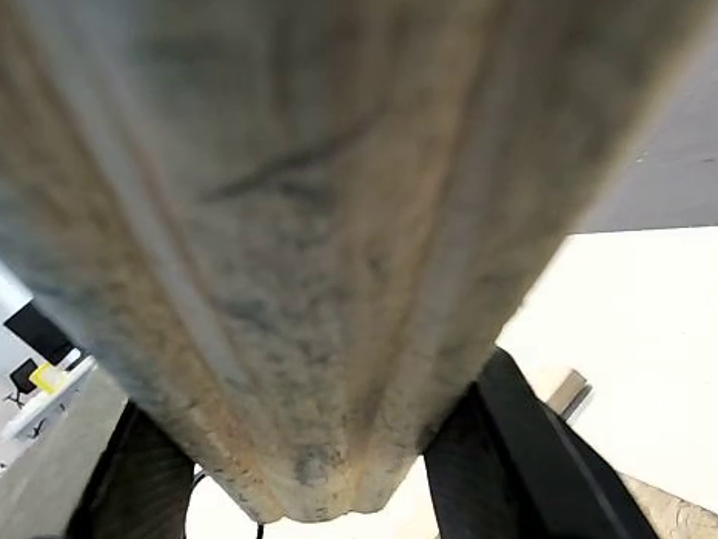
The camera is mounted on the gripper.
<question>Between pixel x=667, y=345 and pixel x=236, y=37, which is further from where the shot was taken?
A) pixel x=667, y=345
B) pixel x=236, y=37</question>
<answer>A)</answer>
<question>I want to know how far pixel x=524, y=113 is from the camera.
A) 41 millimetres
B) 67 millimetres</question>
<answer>A)</answer>
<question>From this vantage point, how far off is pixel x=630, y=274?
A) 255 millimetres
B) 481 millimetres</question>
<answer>B)</answer>
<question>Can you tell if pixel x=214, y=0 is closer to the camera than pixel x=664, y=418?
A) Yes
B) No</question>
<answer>A)</answer>
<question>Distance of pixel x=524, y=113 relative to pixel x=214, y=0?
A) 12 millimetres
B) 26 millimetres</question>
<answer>B)</answer>
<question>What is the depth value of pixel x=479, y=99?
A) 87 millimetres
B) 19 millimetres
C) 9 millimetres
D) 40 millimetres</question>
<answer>D)</answer>
